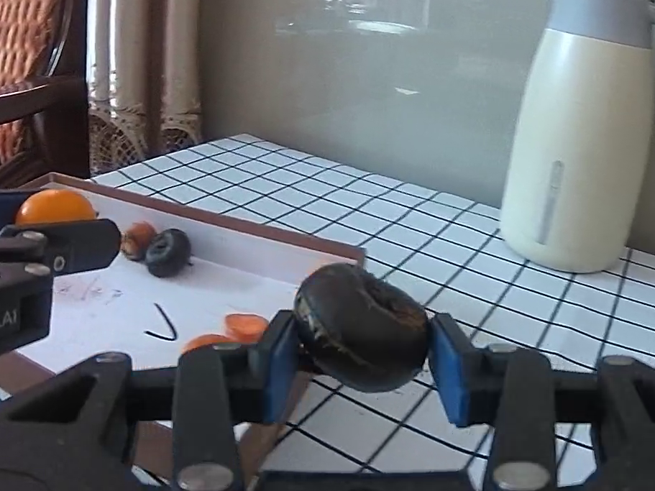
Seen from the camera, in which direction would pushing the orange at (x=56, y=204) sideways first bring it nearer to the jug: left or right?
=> Right
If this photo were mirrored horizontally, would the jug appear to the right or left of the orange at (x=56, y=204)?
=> Left
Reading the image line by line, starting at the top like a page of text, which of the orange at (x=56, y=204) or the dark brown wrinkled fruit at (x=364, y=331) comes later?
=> The dark brown wrinkled fruit
